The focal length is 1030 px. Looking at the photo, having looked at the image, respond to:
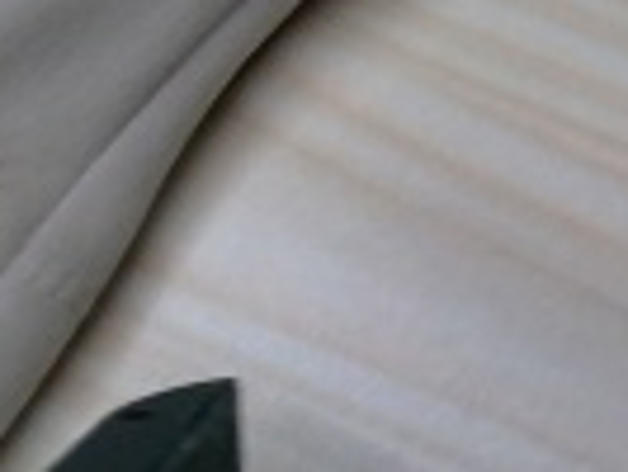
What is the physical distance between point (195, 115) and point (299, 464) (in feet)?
0.168

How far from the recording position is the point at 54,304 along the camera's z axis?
129mm

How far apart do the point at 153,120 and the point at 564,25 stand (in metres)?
0.058

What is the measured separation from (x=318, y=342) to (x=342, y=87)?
0.132 feet

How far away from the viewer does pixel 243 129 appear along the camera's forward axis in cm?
14.3

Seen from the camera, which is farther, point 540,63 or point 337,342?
point 540,63

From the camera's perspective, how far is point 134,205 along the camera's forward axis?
136mm

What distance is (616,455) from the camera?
0.107 meters

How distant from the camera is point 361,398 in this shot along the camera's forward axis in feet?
0.382

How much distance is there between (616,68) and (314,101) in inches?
1.64

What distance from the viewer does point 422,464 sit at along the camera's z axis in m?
0.110

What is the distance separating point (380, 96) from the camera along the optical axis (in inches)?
5.64

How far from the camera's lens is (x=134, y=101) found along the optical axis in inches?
5.55

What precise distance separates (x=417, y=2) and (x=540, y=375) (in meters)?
0.063

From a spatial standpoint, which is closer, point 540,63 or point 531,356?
point 531,356

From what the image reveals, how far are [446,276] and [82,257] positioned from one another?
0.044 meters

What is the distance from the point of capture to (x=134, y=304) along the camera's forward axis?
12.9cm

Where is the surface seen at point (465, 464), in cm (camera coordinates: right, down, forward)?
(1.6, 2.5, 10.9)

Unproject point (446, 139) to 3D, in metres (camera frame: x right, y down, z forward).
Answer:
(0.018, -0.013, 0.137)

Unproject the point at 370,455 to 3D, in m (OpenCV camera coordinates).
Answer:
(0.006, 0.024, 0.112)
